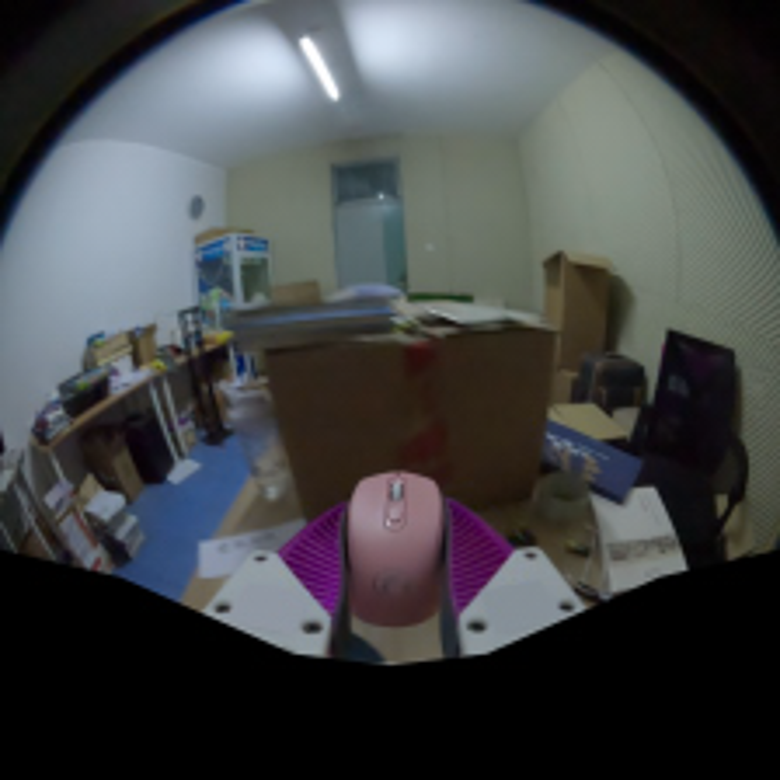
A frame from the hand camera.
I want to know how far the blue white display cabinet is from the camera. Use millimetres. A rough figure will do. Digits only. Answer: 2792
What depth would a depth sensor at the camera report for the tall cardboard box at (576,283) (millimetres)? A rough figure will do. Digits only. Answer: 1670
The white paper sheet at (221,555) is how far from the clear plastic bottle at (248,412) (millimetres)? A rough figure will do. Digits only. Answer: 263
